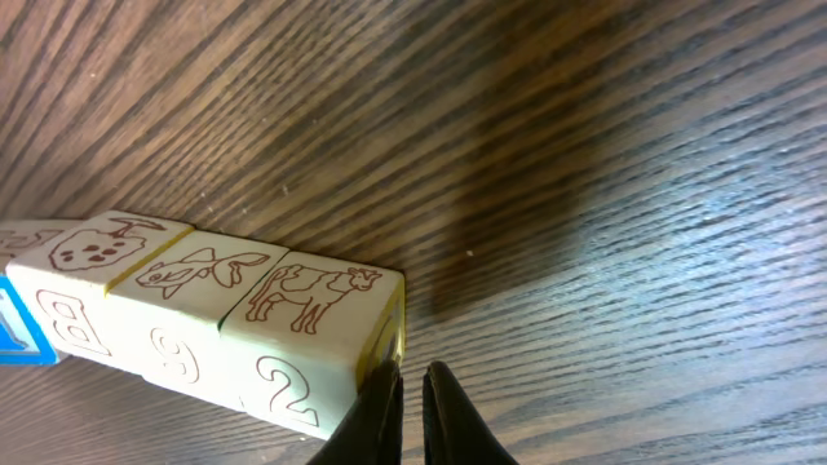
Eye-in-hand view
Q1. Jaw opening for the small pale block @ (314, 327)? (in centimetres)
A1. I'd put it at 4.3 centimetres.

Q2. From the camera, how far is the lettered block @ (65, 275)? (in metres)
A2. Roughly 0.094 metres from the viewpoint.

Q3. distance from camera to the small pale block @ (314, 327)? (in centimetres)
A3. The small pale block @ (314, 327) sits about 8.5 centimetres away.

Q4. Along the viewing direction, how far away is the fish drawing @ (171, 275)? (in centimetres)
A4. 9.7 centimetres from the camera.

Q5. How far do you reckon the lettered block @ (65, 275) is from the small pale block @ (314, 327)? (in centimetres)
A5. Just about 6.1 centimetres.

